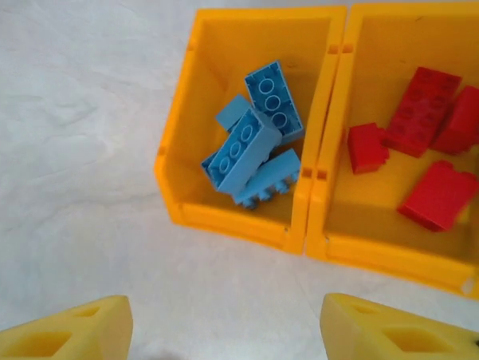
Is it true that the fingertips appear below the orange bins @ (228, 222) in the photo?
Yes.
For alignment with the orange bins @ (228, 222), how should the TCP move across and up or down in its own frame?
Go 0.2in right and 2.5in down.
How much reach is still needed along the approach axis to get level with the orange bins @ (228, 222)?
Estimated 6.0in.
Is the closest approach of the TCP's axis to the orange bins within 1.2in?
No
